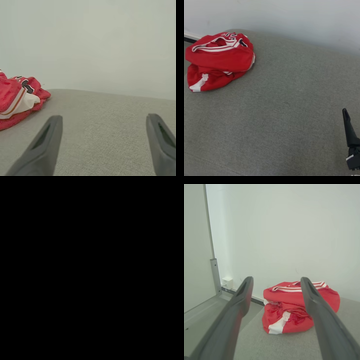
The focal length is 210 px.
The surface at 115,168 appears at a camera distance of 25.8 centimetres.
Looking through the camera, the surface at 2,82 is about 43.0 centimetres away.
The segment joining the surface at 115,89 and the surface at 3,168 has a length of 44.8 centimetres.
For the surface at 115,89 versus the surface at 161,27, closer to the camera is the surface at 161,27.
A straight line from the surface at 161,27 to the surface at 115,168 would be 39.5 centimetres long.
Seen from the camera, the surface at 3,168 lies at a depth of 32.2 centimetres.
